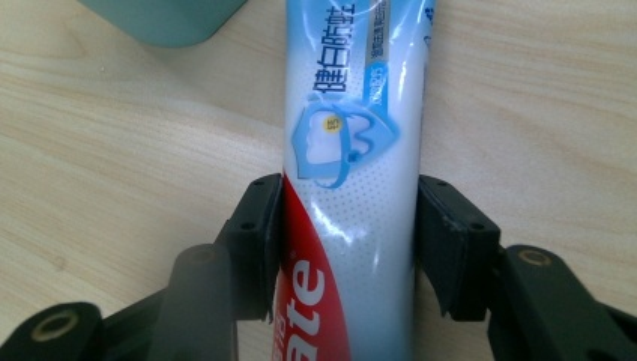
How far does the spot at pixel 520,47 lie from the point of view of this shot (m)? 0.116 meters
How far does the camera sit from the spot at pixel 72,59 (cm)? 15.0 centimeters
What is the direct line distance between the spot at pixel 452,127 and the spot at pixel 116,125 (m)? 0.136 meters
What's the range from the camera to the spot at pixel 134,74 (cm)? 14.2 centimeters
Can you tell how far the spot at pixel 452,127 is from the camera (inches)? 4.6 inches
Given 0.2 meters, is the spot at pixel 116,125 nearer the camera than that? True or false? true
